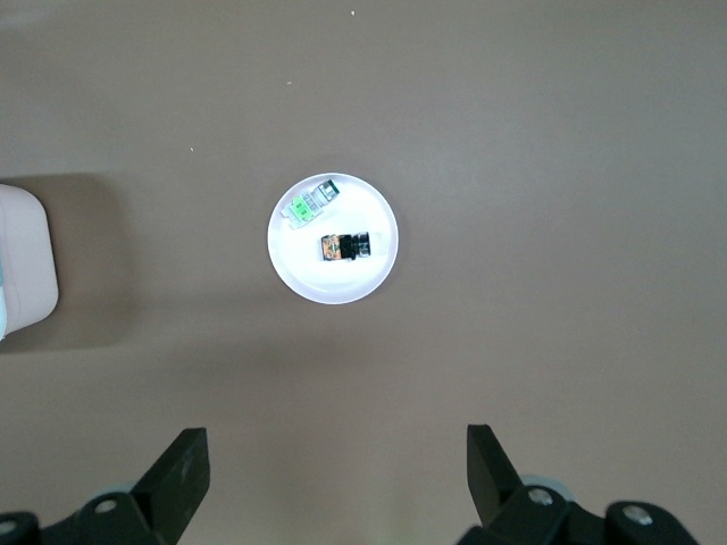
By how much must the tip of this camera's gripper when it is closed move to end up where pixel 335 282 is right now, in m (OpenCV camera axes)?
(-0.034, -0.048, 0.479)

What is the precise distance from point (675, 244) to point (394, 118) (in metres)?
0.45

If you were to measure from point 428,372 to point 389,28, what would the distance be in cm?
49.5

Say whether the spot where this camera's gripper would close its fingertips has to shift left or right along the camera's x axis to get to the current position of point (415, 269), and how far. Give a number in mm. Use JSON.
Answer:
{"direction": "right", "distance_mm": 82}

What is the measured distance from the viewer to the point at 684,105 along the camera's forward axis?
613mm

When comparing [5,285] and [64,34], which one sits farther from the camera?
[64,34]

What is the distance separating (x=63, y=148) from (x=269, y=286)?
356mm

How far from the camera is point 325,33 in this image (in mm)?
605

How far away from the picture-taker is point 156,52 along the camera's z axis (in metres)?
0.61

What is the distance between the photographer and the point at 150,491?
113mm

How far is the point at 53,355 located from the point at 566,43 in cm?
87.6

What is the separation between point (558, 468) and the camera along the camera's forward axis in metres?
0.68

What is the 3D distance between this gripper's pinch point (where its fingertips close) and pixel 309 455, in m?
0.56

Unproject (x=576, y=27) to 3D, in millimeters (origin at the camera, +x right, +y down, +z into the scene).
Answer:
(291, -342, 603)

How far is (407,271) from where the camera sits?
644mm

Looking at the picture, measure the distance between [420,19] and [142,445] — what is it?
2.469 ft

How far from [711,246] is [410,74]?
0.50 metres

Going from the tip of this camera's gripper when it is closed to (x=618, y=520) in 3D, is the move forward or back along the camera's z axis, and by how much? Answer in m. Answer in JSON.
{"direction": "back", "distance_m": 0.070}

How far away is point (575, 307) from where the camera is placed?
64.8cm

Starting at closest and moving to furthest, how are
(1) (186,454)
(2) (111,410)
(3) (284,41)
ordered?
(1) (186,454) < (3) (284,41) < (2) (111,410)

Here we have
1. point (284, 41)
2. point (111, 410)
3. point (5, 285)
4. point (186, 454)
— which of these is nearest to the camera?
point (186, 454)

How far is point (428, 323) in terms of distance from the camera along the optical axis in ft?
2.14

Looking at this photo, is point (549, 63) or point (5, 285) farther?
point (549, 63)

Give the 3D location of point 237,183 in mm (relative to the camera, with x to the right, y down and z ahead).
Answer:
(-184, -131, 630)

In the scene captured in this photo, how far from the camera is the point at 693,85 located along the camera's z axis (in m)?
0.61

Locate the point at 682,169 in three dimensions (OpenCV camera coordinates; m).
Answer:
(0.453, -0.150, 0.623)
